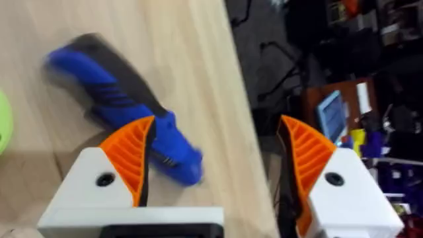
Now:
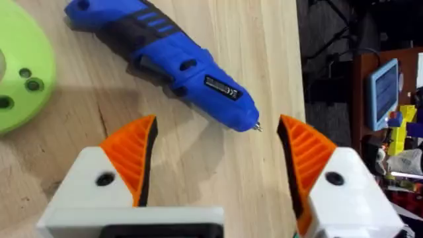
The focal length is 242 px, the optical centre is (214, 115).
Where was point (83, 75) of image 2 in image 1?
[40, 125]
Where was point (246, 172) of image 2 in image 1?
[206, 204]
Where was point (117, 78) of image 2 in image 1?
[73, 125]
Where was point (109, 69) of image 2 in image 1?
[65, 118]
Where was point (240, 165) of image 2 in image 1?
[198, 198]
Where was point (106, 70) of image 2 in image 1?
[62, 119]
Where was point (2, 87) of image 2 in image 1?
out of view
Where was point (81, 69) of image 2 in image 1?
[38, 120]
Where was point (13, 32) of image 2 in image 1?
out of view
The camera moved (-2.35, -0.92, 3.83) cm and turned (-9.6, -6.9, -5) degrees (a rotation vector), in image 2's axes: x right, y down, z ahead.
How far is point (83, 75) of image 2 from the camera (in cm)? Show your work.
Match in image 1: (40, 125)
Lens distortion: small
Without the rotation = (40, 125) rotated by (9.6, 6.9, 5) degrees = (81, 72)
Parallax in y = 72 - 75 = -3 px, too small to triangulate
Depth ≈ 19.9 cm
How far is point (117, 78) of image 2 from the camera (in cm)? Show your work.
Match in image 1: (73, 125)
Lens distortion: small
Without the rotation = (73, 125) rotated by (9.6, 6.9, 5) degrees = (110, 74)
Parallax in x = 110 - 117 = -7 px, too small to triangulate
Depth ≈ 21.9 cm
